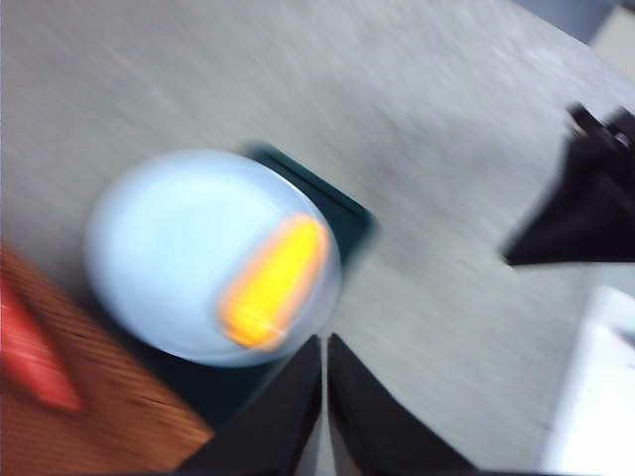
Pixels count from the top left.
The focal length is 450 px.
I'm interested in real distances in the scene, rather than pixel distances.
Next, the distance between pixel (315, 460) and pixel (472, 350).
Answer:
36.5cm
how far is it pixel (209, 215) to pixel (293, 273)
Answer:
12.1cm
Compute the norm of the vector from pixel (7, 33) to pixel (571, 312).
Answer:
73.8cm
